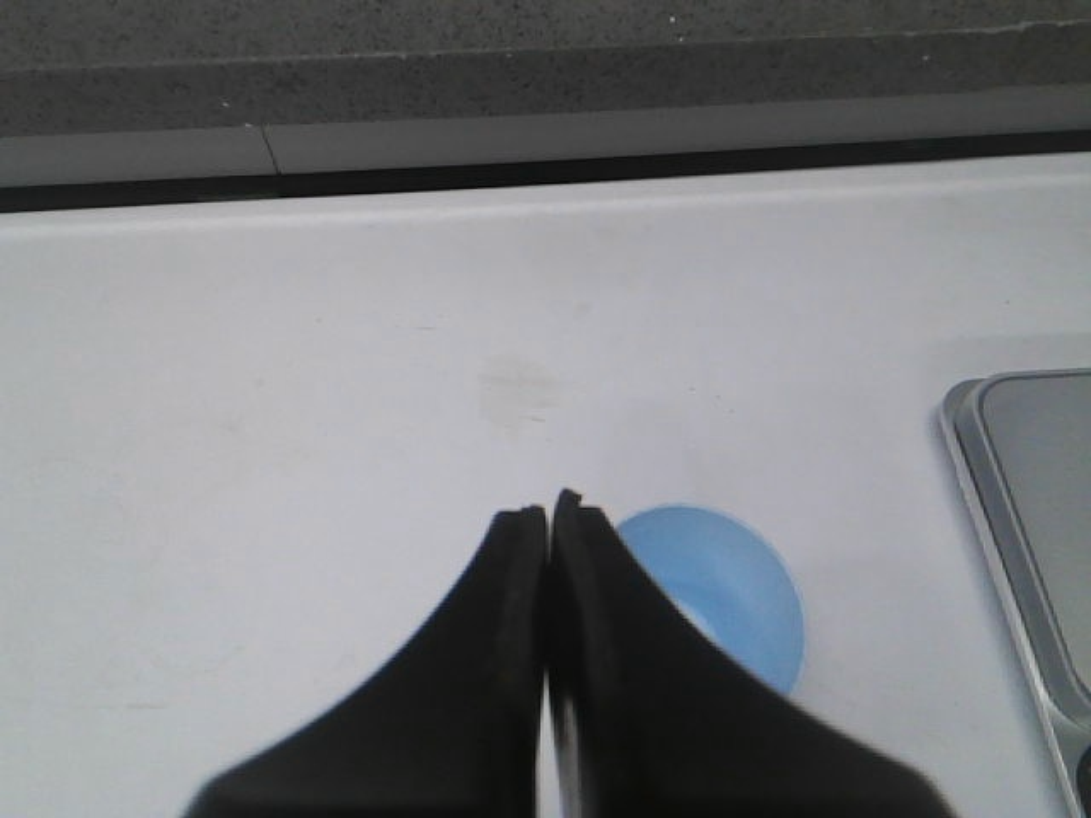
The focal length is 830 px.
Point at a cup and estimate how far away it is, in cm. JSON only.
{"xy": [725, 590], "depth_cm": 30.2}
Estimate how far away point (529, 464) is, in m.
0.383
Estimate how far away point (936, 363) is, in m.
0.411
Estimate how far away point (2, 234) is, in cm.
44.0
